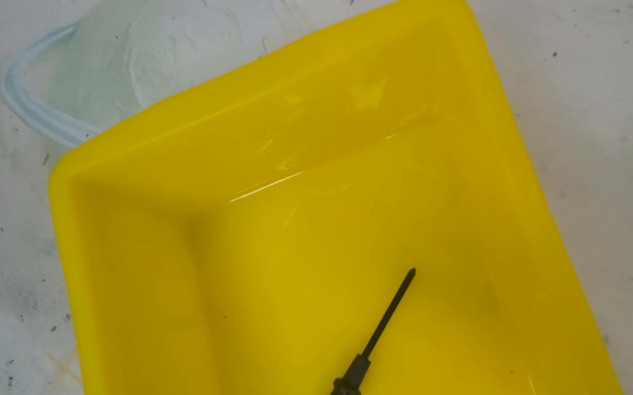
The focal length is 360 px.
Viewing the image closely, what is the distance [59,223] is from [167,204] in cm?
5.0

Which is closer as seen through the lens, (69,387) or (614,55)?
(614,55)

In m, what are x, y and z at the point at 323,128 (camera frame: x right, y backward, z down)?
(0.005, -0.180, -0.030)

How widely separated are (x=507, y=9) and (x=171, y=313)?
0.240m

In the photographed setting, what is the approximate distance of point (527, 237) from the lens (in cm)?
10.9

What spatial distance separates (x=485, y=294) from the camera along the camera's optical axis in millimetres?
168

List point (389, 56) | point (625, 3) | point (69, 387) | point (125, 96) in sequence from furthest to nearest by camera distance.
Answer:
1. point (125, 96)
2. point (69, 387)
3. point (625, 3)
4. point (389, 56)

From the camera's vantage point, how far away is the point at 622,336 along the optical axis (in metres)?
0.148

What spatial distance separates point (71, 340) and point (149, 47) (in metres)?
0.186

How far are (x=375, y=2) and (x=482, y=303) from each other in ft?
0.593

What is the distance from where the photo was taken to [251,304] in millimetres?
203

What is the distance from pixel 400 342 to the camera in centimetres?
17.5

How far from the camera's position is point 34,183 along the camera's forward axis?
10.94 inches

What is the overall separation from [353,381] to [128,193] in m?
0.136

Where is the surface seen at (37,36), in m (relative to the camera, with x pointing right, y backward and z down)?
(-0.197, -0.312, -0.105)

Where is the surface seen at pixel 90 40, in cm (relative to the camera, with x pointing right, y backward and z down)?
(-15.4, -29.6, -9.9)

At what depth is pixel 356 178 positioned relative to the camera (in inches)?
8.04

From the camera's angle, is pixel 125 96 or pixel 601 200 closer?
pixel 601 200

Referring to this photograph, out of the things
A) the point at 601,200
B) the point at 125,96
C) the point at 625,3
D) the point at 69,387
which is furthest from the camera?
the point at 125,96

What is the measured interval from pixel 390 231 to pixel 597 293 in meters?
0.108

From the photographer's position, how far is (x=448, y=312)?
0.560 feet

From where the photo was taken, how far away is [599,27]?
0.193 meters
